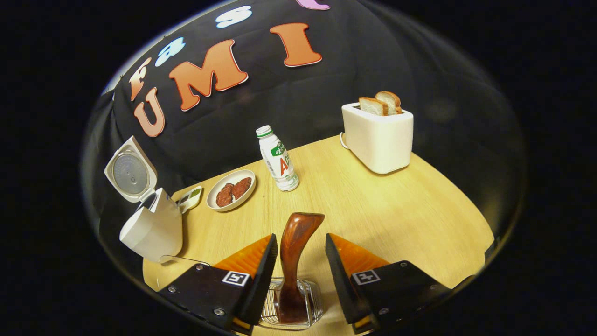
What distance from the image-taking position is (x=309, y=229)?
4.39 inches

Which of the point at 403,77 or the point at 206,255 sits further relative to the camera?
the point at 403,77

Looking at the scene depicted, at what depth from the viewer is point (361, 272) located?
67mm

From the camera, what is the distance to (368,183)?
325 millimetres

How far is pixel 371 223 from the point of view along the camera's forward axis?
0.775 ft

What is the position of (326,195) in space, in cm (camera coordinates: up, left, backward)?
(-6.4, -6.3, -34.1)

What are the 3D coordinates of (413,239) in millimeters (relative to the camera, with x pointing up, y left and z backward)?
(-129, -191, -170)

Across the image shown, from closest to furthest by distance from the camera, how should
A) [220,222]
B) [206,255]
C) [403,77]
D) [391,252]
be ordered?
[391,252] < [206,255] < [220,222] < [403,77]

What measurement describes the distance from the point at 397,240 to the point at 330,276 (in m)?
0.13

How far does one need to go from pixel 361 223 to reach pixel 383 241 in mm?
61

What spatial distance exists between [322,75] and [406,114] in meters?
0.42

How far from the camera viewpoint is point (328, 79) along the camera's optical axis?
50.3 centimetres

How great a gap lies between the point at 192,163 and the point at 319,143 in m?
0.67

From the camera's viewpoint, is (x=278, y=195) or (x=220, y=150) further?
(x=220, y=150)

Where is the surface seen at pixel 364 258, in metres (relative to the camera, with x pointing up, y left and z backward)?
(-0.076, -0.050, -0.088)

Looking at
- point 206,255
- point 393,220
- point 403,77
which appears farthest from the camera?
point 403,77

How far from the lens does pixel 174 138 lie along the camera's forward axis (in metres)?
0.56

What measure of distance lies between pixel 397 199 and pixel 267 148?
0.31 metres

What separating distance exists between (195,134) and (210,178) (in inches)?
10.32

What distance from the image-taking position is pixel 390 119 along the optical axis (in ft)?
0.77

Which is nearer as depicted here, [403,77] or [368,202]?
[368,202]

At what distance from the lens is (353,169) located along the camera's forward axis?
0.39 m

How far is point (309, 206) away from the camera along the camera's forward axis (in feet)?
1.07
